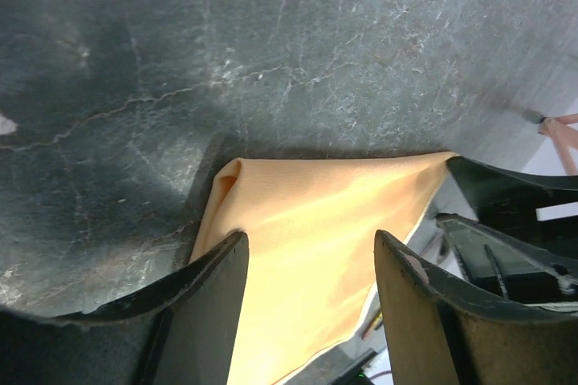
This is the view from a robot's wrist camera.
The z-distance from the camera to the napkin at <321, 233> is 20 centimeters.
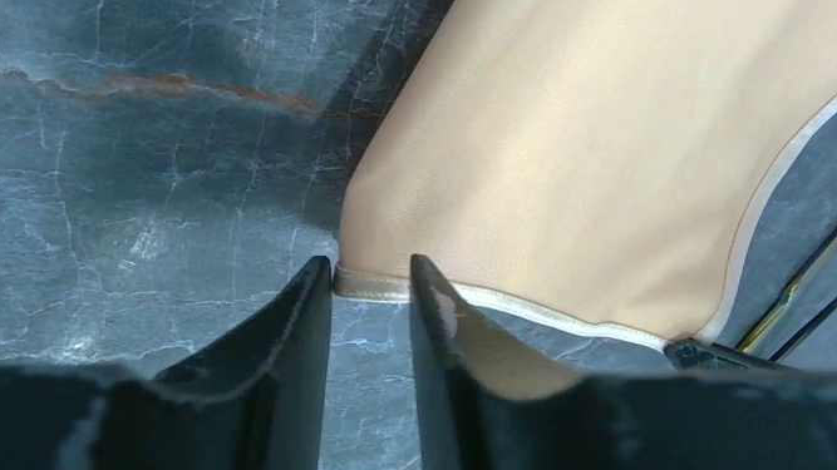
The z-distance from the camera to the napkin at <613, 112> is 20 centimeters.
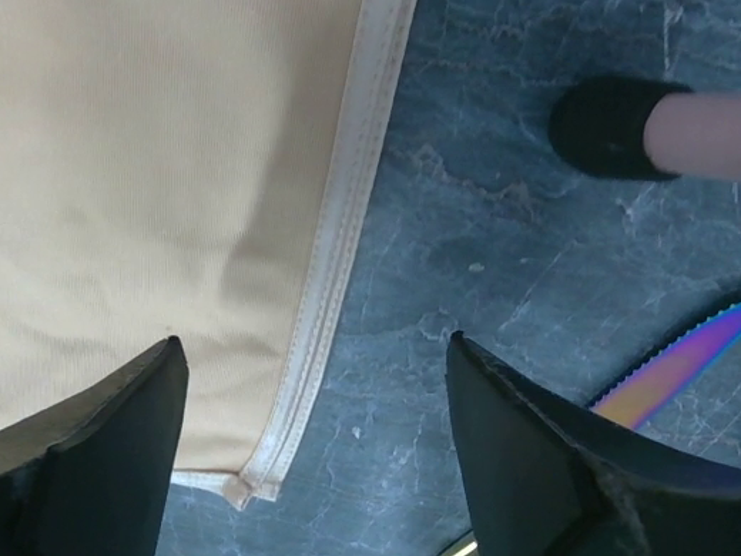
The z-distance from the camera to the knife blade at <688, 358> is 17 centimeters.
